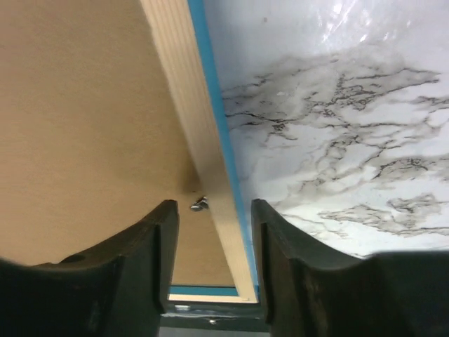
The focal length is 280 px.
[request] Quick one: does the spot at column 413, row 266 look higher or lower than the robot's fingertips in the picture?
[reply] Lower.
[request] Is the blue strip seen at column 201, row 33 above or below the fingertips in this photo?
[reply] Above.
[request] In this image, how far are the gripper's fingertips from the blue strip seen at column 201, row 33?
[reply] Approx. 0.085 m.
